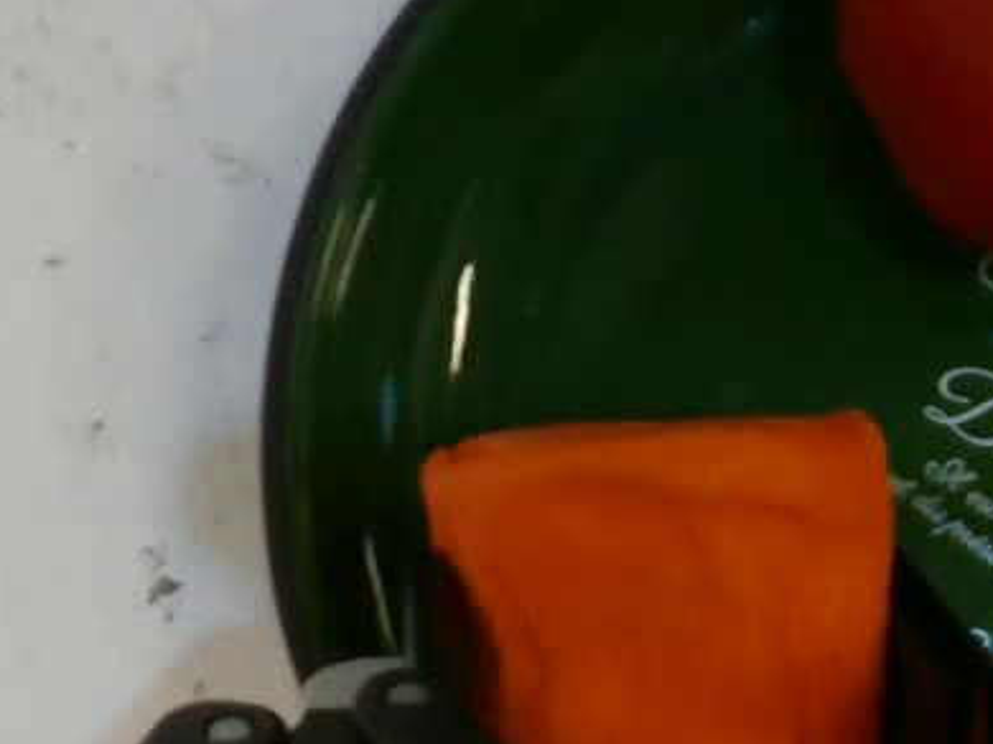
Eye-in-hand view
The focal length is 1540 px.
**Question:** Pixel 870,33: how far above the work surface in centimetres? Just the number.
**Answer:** 3.8

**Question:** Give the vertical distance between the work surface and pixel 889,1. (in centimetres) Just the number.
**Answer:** 4.3

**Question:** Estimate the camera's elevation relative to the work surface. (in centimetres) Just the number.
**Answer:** 25.4

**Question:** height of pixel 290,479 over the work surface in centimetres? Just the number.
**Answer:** 2.5

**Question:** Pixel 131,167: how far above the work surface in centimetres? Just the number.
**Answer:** 0.0

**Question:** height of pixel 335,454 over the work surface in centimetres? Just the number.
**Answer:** 2.1

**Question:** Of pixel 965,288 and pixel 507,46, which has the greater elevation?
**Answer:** pixel 507,46

